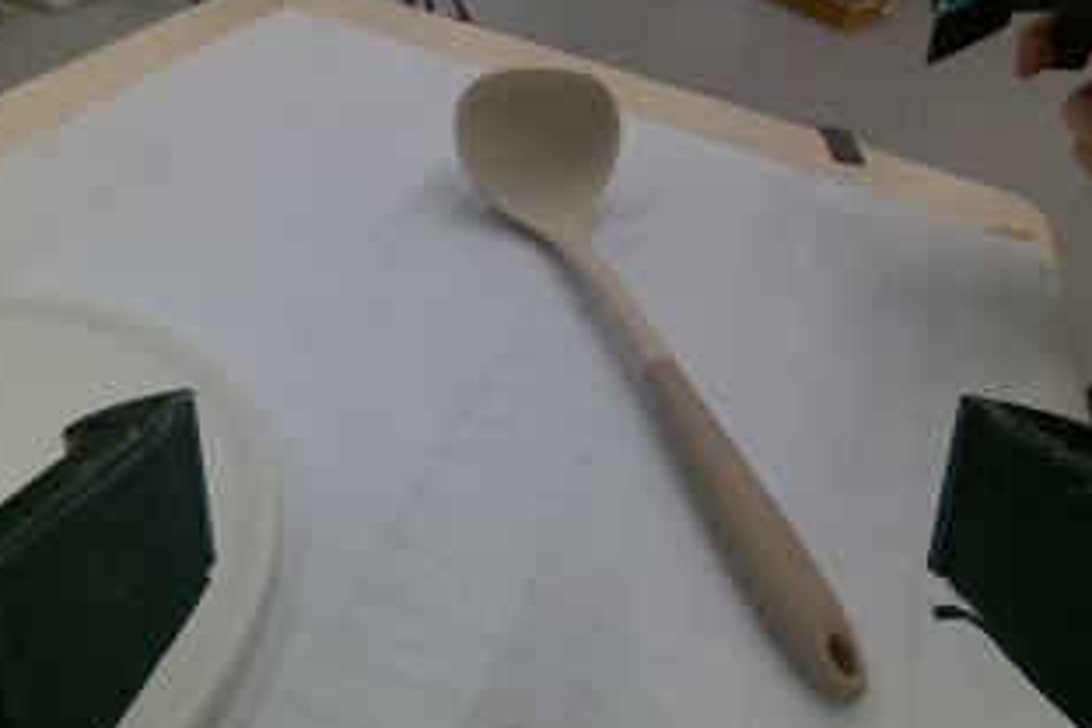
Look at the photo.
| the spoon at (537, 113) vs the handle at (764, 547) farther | spoon |
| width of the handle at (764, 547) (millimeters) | 20 |
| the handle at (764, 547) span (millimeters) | 132 |
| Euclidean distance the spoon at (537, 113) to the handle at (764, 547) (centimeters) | 23 |
